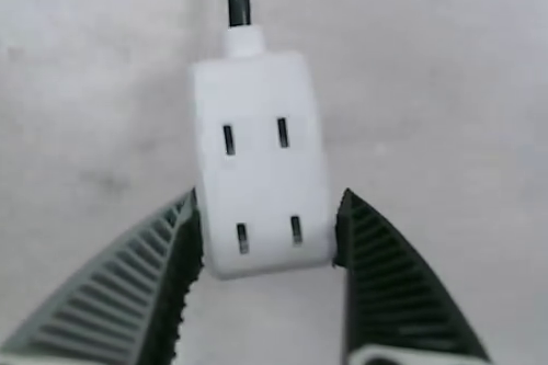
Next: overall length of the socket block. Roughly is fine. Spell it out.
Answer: two inches
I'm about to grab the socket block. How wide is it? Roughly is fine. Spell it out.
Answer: one inch
